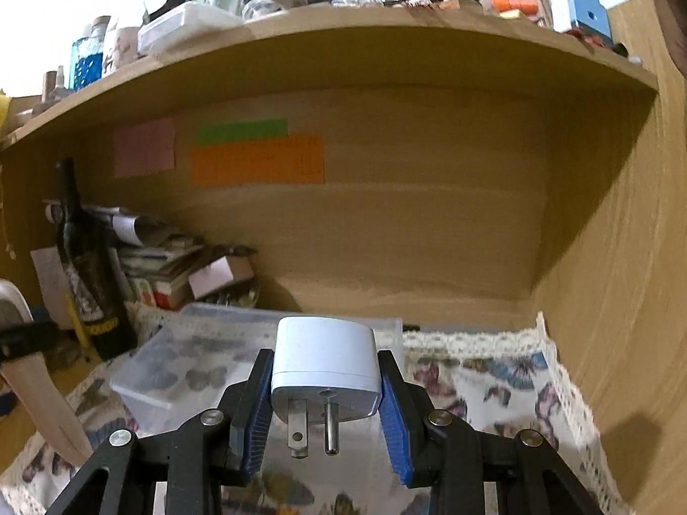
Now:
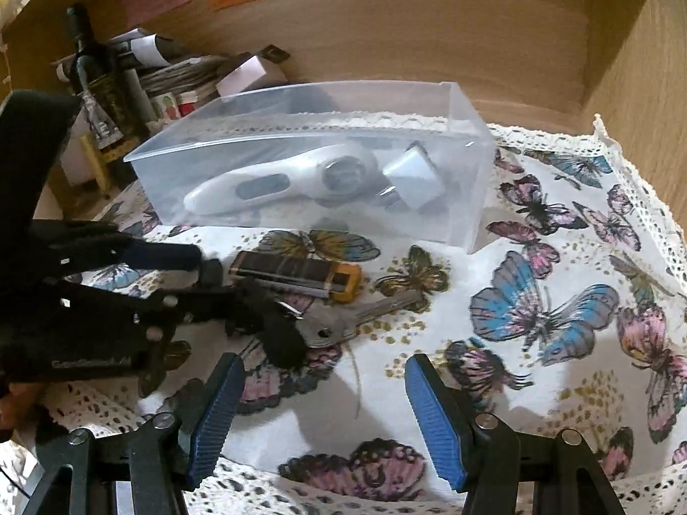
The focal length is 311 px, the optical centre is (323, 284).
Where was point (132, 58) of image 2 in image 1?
[113, 234]
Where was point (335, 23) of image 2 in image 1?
[301, 224]
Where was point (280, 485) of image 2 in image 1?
out of view
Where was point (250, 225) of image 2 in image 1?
hidden
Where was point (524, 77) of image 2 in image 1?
[474, 274]
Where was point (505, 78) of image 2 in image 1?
[456, 277]
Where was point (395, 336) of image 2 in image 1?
out of view
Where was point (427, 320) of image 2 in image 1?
out of view
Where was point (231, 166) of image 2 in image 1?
hidden
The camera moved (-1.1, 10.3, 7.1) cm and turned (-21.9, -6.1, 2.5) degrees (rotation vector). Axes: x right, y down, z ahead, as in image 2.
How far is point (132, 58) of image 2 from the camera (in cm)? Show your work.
In image 1: (113, 234)
Lens distortion: too large to triangulate
Estimated depth: about 26.6 cm
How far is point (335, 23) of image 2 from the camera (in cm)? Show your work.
In image 1: (301, 224)
Lens distortion: too large to triangulate
Estimated depth: about 30.1 cm
